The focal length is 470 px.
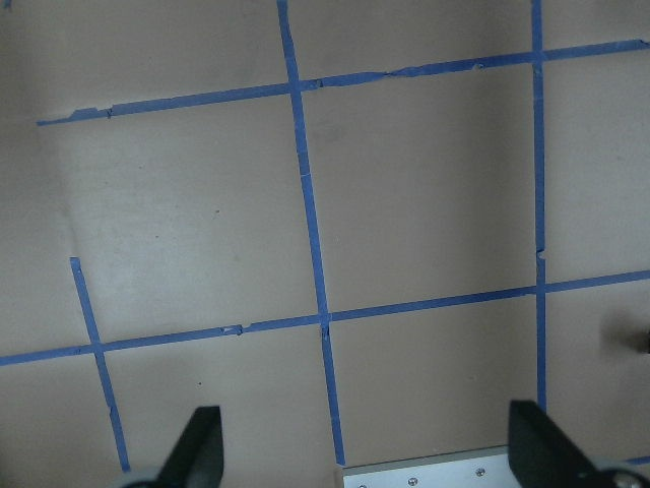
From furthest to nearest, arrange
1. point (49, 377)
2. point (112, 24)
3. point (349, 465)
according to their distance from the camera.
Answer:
point (349, 465) > point (49, 377) > point (112, 24)

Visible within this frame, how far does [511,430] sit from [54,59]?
49.0cm

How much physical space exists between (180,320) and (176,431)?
5.37 inches

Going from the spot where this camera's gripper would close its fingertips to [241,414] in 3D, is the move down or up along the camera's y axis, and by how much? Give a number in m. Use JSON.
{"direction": "down", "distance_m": 0.136}

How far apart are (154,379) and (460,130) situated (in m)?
0.421

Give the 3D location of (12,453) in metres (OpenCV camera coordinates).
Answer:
(-0.361, 0.241, 0.537)

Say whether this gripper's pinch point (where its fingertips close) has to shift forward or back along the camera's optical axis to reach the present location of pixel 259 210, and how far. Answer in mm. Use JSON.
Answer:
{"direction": "forward", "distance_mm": 324}

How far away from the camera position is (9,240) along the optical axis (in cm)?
47.9

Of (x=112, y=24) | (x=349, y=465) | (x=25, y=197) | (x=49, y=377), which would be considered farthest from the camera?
(x=349, y=465)

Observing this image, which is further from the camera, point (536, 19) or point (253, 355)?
point (253, 355)

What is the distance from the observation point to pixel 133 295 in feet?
1.636

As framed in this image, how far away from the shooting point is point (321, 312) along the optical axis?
51.3 cm

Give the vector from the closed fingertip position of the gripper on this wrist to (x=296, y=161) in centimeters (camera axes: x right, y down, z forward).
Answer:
(-4.3, -14.1, 31.4)

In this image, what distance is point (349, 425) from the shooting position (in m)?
0.547

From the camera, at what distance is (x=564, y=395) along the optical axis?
54.9 centimetres

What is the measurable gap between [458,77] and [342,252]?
8.19 inches

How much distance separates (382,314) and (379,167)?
0.524 ft

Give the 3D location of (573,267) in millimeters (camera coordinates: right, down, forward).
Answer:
(267, 26, 513)

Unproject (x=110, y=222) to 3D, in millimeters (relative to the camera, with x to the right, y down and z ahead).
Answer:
(-220, -22, 480)

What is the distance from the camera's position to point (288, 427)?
1.787 ft

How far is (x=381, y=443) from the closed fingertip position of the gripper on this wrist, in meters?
0.436

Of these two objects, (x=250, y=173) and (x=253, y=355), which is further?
(x=253, y=355)

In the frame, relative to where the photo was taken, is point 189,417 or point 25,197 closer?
point 25,197

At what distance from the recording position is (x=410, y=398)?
542mm

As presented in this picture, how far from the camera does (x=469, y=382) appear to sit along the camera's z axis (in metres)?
0.541

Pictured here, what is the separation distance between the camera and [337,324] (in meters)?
0.517

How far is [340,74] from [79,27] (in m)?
0.246
